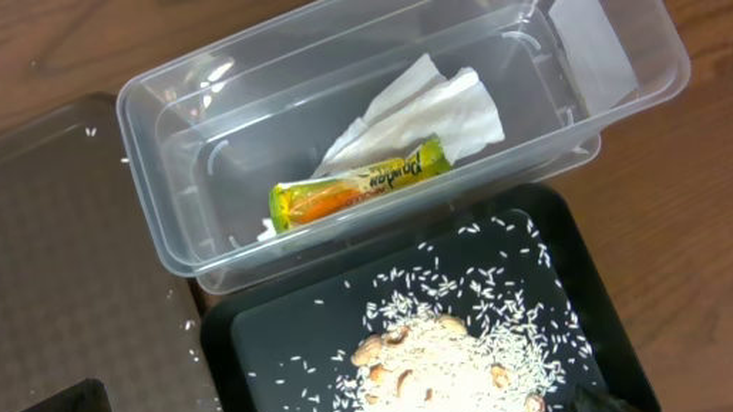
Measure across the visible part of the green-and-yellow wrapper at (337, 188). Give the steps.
True size ≈ 13.2 cm
Edge pixels: (270, 211), (443, 153)
Apparent size = sqrt((443 - 270)^2 + (211 - 153)^2) = 182 px
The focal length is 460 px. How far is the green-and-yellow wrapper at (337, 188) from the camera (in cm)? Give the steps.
Distance = focal length * true size / apparent size = 460 * 13.2 / 182 = 33.4 cm
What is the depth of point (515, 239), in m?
0.345
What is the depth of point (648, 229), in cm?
33.9
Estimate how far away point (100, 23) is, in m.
0.409
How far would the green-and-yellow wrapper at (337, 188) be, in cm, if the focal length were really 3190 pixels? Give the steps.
Distance = focal length * true size / apparent size = 3190 * 13.2 / 182 = 231.4 cm
